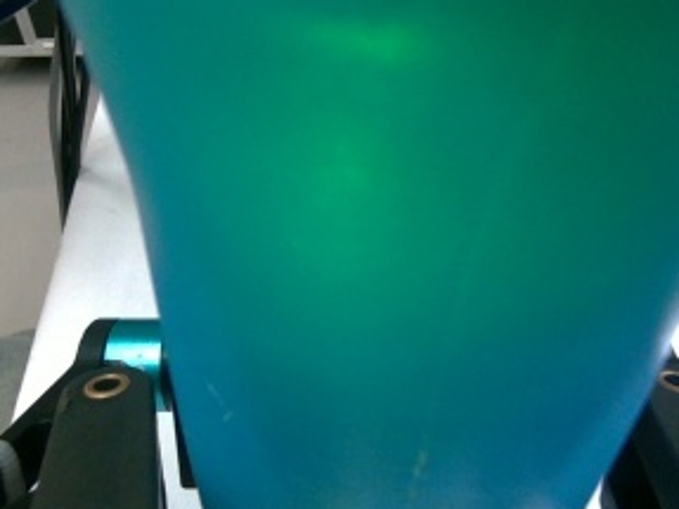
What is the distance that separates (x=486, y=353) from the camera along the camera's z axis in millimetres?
54

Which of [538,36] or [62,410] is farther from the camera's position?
[62,410]

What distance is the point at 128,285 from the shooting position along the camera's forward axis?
238 mm

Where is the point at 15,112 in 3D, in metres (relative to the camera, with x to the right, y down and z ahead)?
(-1.019, -0.447, 1.546)

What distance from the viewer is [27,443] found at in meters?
0.073

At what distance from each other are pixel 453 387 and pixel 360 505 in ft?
0.079

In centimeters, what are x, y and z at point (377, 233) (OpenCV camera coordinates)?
(0.3, -0.2, 4.7)

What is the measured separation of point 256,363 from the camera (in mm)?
58

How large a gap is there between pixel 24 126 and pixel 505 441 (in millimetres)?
1775

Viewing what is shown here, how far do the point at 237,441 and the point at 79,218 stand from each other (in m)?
0.242

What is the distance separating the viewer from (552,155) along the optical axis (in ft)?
0.140

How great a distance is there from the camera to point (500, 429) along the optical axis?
0.061 meters

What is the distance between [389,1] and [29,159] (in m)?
1.606

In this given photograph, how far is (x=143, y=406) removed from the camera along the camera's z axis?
7.0cm

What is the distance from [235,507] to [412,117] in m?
0.063

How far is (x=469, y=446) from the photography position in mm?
62

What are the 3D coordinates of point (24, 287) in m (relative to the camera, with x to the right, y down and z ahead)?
(-0.667, 0.070, 1.042)

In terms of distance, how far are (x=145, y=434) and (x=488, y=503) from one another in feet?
0.152

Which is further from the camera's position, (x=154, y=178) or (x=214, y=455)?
(x=214, y=455)

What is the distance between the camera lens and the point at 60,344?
211 mm
